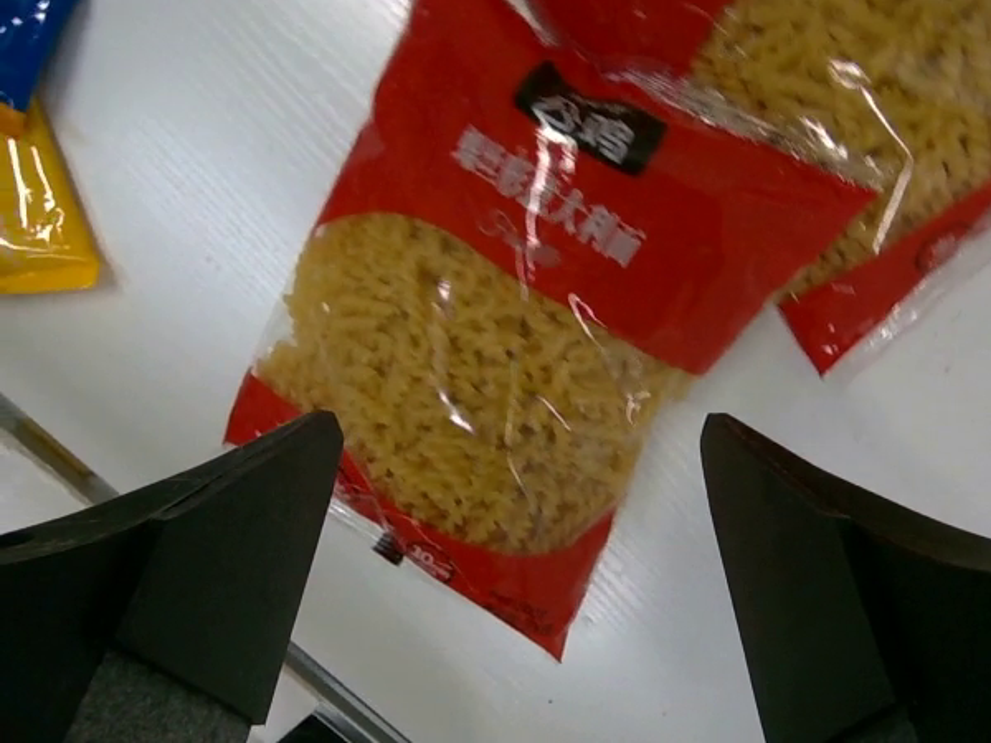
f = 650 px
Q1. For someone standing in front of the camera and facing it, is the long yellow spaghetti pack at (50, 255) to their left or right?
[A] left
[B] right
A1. B

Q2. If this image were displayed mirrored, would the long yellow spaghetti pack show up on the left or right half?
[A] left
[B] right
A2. B

